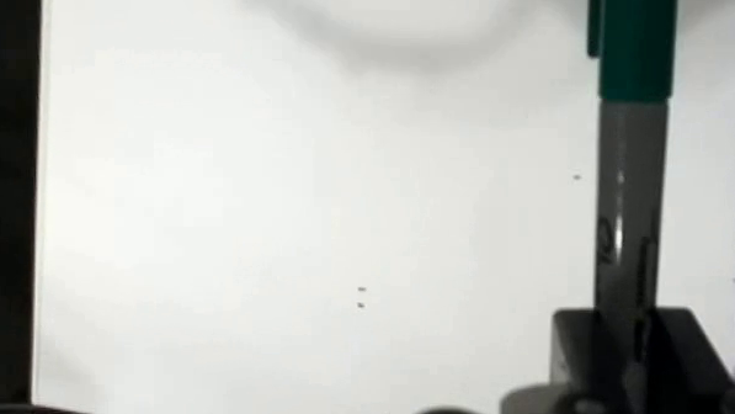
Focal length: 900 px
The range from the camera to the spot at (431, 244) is 42 cm.
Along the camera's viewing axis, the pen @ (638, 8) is 15 cm out.
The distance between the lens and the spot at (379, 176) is 40 cm.
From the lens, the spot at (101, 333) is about 46 cm away.
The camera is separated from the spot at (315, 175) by 40 cm.
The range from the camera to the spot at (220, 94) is 38 cm.
